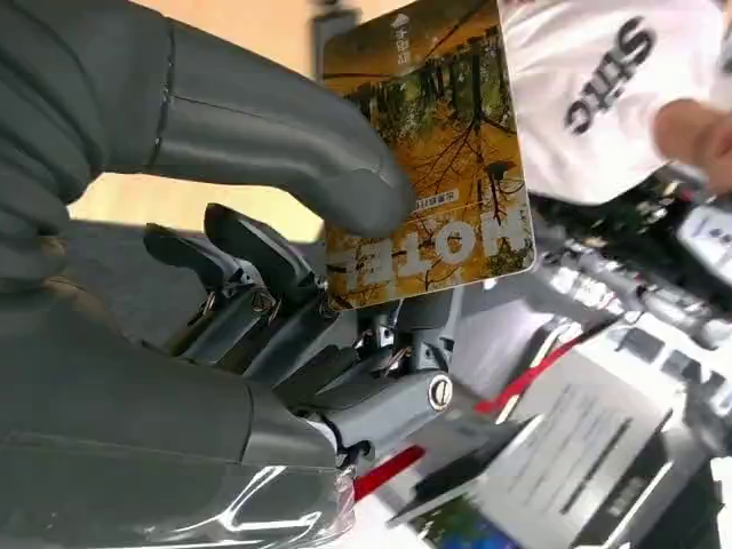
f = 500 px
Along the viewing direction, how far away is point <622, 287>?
approximately 175.9cm
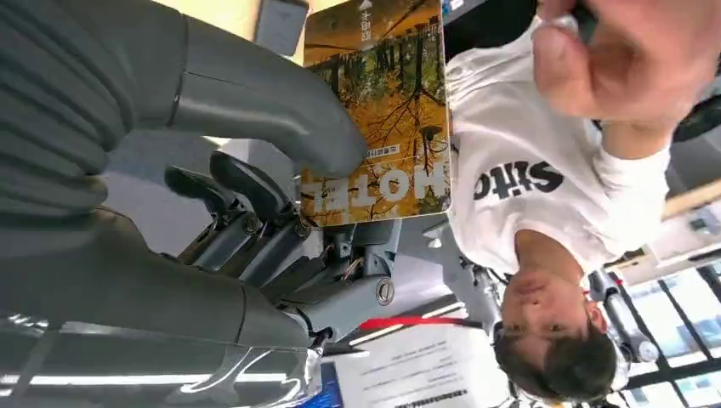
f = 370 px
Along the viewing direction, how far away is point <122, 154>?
approximately 161.4cm
